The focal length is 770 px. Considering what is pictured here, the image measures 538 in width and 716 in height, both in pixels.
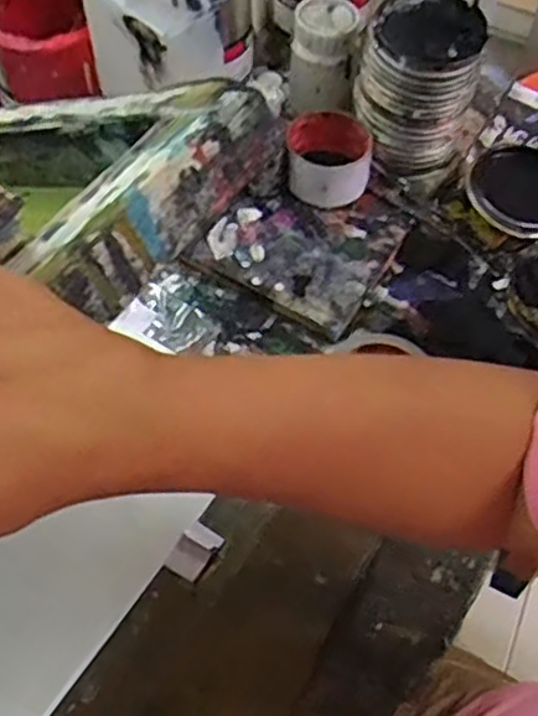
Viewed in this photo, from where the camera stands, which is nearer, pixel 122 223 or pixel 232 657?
pixel 122 223

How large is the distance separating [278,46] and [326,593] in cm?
58.3

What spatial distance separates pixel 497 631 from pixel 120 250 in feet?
3.955

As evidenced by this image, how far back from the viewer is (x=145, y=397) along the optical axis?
28.2cm

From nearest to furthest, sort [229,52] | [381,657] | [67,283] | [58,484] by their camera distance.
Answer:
1. [58,484]
2. [67,283]
3. [381,657]
4. [229,52]

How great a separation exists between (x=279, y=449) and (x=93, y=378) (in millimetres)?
79

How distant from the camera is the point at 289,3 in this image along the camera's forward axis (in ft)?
2.600

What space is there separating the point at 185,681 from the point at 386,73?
1.717 feet

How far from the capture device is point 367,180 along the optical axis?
721 millimetres

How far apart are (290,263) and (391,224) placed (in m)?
0.106

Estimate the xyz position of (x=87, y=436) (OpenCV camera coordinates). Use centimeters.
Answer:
(-6.2, 2.7, 26.9)

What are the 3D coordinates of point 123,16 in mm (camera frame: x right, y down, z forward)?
(-106, -251, 587)

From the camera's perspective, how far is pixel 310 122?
2.423 ft

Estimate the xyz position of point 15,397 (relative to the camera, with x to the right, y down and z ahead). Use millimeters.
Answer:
(-83, 13, 261)

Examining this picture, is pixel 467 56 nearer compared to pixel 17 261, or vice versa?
pixel 17 261

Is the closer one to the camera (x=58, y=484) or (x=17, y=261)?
(x=58, y=484)

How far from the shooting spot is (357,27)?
2.430 ft

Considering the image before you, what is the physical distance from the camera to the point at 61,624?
547 mm

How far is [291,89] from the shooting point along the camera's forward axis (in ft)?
2.629

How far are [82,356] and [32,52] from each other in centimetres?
44.8

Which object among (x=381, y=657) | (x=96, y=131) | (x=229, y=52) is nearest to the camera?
(x=96, y=131)

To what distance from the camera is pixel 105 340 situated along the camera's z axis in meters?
0.287

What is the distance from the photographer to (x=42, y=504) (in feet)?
0.870
